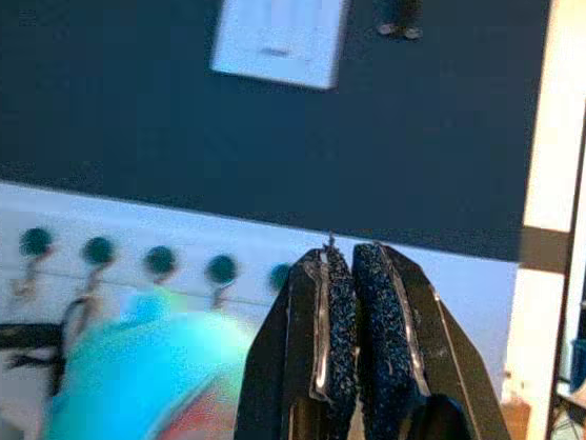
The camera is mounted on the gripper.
The real-world distance between point column 344, row 8 and point column 500, row 294 is approximately 22.5 cm.
Along the camera's viewing axis, point column 447, row 201 is 28.7 cm out.
The distance between the lens and point column 344, row 8 is 29.8 cm.
The range from the camera to point column 354, row 126 is 29.1 cm.
Relative to the camera, point column 375, row 125 sits at a depth of 29.1 cm.
Relative to the camera, point column 498, row 38 sits at a depth of 29.3 cm.
Measured from the camera, point column 381, row 6 is 29.8 cm away.
